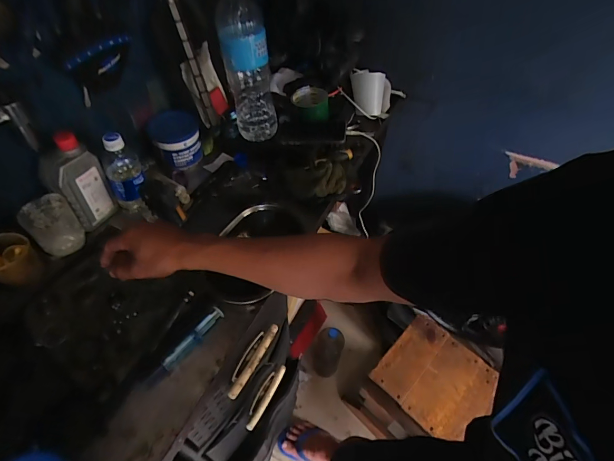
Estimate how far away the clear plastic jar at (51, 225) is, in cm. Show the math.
Opposite edges: (35, 199), (68, 254)
Physical size ≈ 11.1 cm
Size in the image = √((68 − 35)² + (254 − 199)²) = 64 px
Focal length ≈ 360 px
Depth = focal length × physical size / size in the image = 360 × 11.1 / 64 = 62.4 cm
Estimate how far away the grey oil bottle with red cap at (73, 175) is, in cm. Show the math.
Opposite edges: (53, 137), (116, 208)
Physical size ≈ 16.8 cm
Size in the image = √((116 − 53)² + (208 − 137)²) = 95 px
Depth = focal length × physical size / size in the image = 360 × 16.8 / 95 = 63.7 cm
